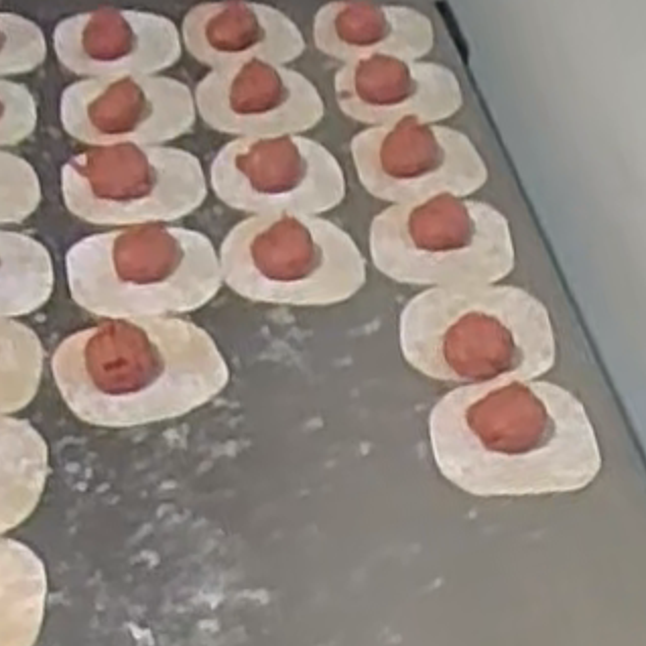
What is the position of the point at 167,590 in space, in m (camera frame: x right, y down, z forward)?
(-0.070, 0.120, 0.620)

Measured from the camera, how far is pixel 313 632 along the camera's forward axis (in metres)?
0.604

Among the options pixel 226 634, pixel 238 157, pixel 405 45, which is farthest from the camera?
pixel 405 45

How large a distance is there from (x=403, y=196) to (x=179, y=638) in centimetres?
34.6

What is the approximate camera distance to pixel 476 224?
820 mm

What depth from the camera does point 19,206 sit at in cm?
83.6

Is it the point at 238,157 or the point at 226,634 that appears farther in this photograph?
the point at 238,157

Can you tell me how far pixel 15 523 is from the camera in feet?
2.113

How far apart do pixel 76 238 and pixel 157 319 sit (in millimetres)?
82

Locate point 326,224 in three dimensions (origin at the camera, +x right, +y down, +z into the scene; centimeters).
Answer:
(0.2, -5.7, 82.3)

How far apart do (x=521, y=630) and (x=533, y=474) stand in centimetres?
9.6

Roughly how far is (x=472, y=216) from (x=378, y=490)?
217mm

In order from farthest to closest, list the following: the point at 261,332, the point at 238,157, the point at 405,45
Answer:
the point at 405,45 → the point at 238,157 → the point at 261,332

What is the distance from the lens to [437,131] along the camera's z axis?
890mm

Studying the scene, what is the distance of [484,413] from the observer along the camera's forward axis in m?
0.697

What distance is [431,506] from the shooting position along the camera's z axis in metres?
0.665

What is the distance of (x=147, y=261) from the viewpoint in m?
0.789

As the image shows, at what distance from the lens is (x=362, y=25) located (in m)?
0.985

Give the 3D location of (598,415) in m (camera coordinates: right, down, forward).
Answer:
(0.139, 0.047, 0.701)

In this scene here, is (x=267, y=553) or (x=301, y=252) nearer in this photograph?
(x=267, y=553)

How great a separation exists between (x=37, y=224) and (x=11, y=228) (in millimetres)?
16

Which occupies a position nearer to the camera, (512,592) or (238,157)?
(512,592)

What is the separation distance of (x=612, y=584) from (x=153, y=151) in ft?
1.348
